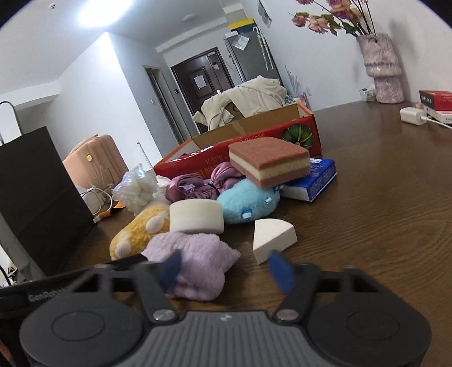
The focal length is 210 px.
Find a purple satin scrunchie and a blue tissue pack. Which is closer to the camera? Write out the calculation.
Purple satin scrunchie: at (176, 192), depth: about 27.4 cm
Blue tissue pack: at (305, 189), depth: about 22.2 cm
Comparison: 22.2 < 27.4
Closer: blue tissue pack
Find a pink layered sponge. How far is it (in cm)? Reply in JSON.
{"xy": [269, 161], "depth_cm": 21.5}
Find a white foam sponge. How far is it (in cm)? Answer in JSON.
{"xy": [276, 235], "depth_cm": 18.1}
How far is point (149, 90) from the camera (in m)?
2.944
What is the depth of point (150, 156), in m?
2.877
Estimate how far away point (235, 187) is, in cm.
25.9
